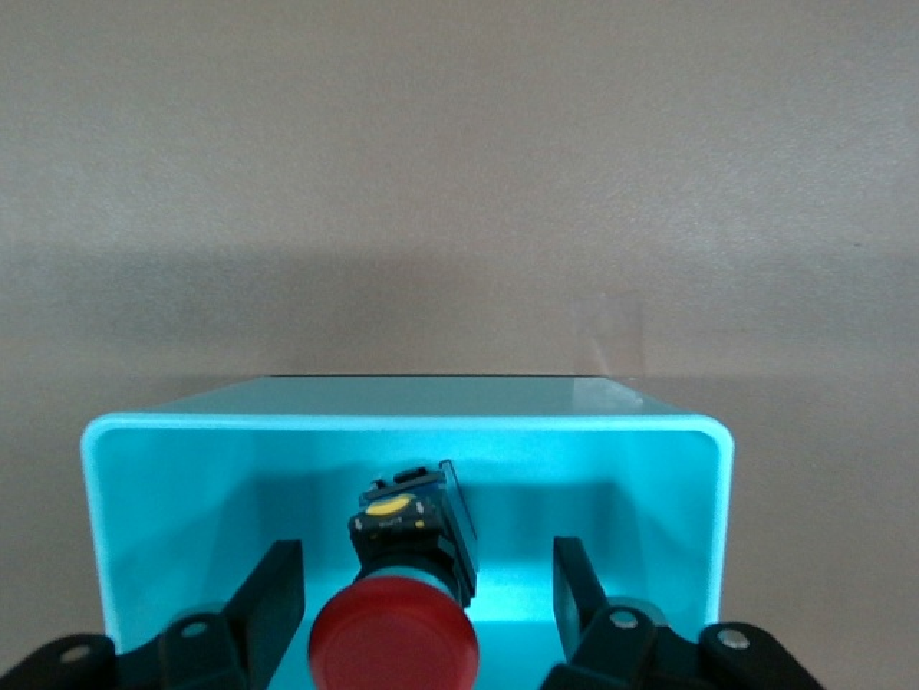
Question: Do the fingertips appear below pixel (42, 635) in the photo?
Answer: No.

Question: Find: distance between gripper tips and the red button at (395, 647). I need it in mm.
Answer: Roughly 42 mm.

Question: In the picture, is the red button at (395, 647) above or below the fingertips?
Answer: Below.

